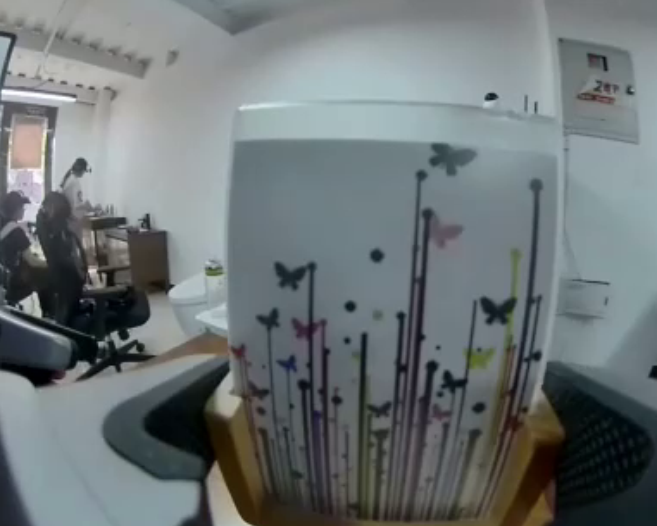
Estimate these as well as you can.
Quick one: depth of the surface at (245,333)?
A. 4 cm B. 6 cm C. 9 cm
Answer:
C.
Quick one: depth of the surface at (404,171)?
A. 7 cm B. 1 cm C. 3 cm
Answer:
A.
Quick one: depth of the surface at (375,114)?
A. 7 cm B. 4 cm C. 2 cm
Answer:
A.
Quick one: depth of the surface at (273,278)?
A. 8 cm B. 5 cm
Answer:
A.
